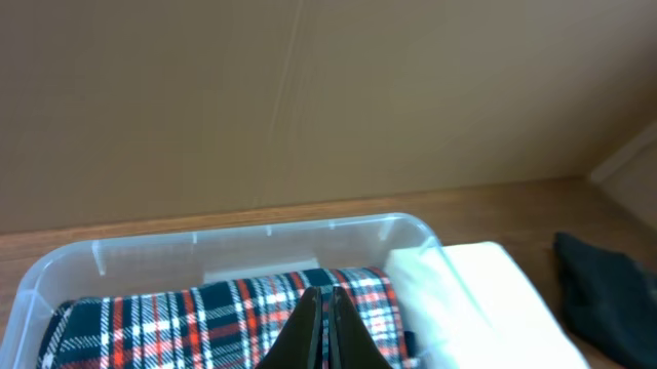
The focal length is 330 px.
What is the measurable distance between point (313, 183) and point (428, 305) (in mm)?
223

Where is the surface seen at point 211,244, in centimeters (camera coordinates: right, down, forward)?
(-8.2, 4.1, 23.2)

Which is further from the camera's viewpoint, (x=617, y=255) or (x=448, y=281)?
(x=617, y=255)

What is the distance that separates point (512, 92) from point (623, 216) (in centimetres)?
45.5

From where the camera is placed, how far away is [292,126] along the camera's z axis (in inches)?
14.18

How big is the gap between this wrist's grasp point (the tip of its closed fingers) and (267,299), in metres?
0.14

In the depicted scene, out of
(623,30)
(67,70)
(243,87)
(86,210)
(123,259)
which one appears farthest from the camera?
(623,30)

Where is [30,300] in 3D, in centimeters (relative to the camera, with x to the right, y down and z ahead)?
(-15.6, 6.0, 17.3)

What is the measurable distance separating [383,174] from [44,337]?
1.309ft

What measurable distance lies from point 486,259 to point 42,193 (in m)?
0.48

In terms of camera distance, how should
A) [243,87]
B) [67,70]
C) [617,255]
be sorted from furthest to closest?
[617,255] > [243,87] > [67,70]

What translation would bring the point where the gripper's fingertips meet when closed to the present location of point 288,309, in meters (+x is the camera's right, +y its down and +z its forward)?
(-0.027, 0.051, 0.132)

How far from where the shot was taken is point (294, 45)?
11.56 inches

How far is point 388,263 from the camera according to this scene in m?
0.30

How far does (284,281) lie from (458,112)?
33.3 cm

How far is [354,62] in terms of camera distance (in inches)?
12.94

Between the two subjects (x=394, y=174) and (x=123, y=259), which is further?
(x=394, y=174)

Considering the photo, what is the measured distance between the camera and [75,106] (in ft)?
0.87

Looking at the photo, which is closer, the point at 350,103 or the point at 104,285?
the point at 104,285

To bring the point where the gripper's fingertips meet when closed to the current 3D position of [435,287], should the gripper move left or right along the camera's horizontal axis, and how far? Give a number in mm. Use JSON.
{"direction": "right", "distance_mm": 87}

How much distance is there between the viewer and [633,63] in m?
0.51

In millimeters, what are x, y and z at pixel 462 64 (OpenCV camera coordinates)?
(153, -140, 383)

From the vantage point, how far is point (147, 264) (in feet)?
0.73

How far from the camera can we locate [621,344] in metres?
0.37

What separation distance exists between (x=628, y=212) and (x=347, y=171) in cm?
65.0

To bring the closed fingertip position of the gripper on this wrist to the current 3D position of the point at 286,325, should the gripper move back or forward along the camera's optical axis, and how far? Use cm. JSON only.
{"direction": "back", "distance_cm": 2.5}

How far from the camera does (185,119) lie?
309 mm
